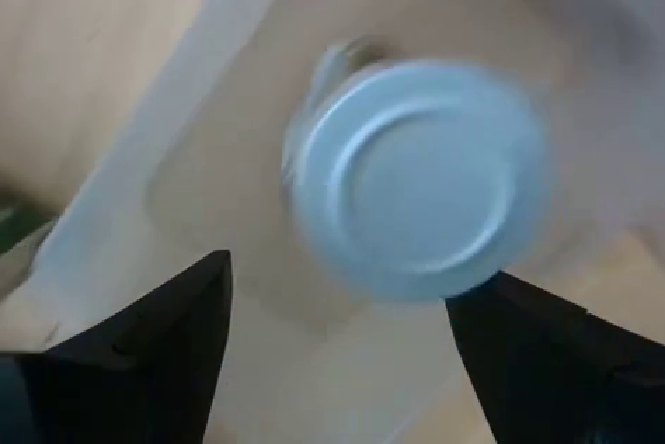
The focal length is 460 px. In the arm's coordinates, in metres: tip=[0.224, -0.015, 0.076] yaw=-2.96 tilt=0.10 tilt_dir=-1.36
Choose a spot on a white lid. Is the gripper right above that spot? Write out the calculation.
White lid: at (420, 169)
Going straight down, the gripper lands at: (311, 190)
Gap right in the picture ≈ 0.013 m
Gap up in the picture ≈ 0.030 m
Picture right, in the arm's axes = (cos(yaw), sin(yaw)) = (cos(-2.96), sin(-2.96)) = (-0.984, -0.181)
Picture up, in the arm's axes = (-sin(yaw), cos(yaw)) = (0.181, -0.984)
Move = gap right × picture right + gap up × picture up = 0.013 × (-0.984, -0.181) + 0.030 × (0.181, -0.984) = (-0.007, -0.032) m
New position = tip + move = (0.224, -0.015) + (-0.007, -0.032) = (0.217, -0.047) m
Distance to move = √((-0.007)² + (-0.032)²) = 0.033 m
Lined up (within 0.02 m)? 0.033 ≥ 0.02, so no
